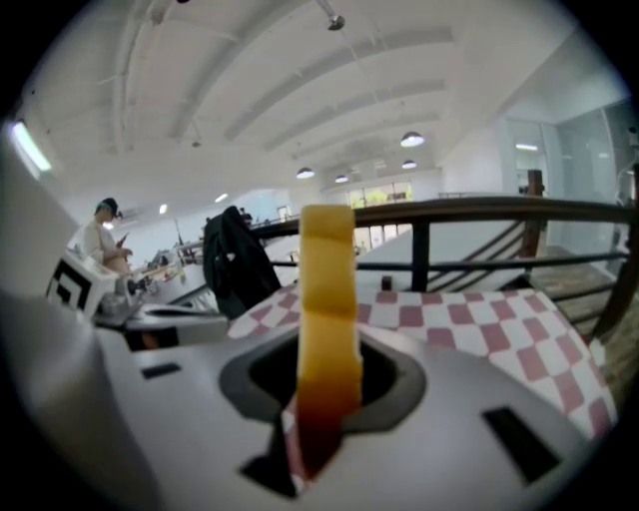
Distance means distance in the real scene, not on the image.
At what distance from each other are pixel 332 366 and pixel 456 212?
0.50 meters

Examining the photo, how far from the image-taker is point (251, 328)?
407mm

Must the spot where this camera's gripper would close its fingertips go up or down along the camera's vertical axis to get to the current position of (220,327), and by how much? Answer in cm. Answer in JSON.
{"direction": "down", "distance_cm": 2.6}

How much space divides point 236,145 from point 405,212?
4971 millimetres

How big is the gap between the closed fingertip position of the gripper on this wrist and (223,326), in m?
0.10

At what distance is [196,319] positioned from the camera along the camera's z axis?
0.352 feet

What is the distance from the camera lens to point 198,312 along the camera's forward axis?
126 mm

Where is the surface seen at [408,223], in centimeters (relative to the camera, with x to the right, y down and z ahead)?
(27.2, -9.2, 43.3)

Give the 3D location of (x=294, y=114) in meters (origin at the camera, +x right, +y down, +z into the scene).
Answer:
(-0.711, -3.416, 2.915)

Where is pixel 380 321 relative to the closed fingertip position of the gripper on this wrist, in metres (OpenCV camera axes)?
(0.157, 0.128, 0.247)

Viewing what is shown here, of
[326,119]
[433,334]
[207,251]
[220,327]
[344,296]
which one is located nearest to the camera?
[344,296]

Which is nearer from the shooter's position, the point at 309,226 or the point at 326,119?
the point at 309,226

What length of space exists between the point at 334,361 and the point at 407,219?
0.47 m

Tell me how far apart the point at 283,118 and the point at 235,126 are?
1.19 m

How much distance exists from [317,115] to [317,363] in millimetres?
4724

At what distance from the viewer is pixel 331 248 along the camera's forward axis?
74 mm

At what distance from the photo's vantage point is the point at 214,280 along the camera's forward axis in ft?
2.16

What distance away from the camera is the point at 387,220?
45.9 centimetres

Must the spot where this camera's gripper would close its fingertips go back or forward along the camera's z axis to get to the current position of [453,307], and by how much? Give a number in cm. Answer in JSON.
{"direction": "forward", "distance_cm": 21.0}

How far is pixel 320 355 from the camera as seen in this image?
64 millimetres

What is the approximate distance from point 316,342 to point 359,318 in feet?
1.19

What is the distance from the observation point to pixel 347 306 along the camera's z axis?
2.70 inches

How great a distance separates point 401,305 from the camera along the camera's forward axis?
0.39 m

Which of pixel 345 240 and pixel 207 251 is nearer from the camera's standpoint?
pixel 345 240

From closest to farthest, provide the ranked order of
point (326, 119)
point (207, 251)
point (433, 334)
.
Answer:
1. point (433, 334)
2. point (207, 251)
3. point (326, 119)

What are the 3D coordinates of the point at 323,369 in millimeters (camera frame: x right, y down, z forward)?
(1, 57, 62)

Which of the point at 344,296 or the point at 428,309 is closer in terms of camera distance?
the point at 344,296
